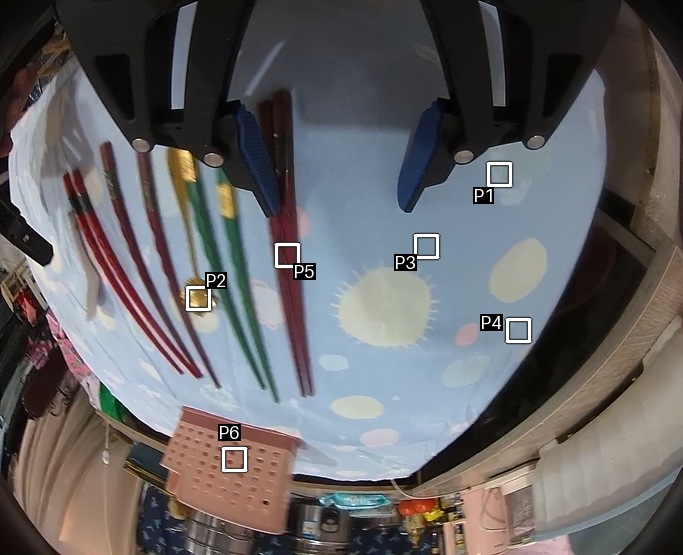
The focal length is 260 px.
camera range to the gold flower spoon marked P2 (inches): 6.4
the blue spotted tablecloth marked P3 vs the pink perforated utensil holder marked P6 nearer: blue spotted tablecloth
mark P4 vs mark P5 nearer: mark P5
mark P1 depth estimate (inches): 4.4
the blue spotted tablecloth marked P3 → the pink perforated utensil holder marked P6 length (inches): 13.1
